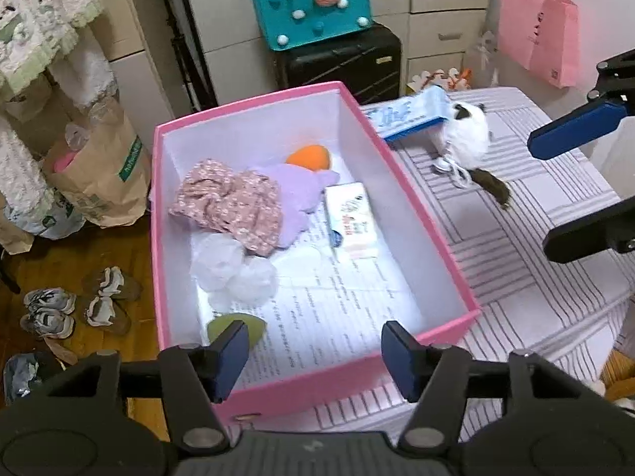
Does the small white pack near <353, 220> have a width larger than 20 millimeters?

yes

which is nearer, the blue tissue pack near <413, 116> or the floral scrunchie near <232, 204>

floral scrunchie

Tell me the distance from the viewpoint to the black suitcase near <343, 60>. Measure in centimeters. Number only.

91.8

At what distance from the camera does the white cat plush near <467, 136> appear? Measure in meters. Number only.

0.398

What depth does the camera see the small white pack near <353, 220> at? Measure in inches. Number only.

14.8

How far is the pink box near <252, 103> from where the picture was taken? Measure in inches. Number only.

14.7

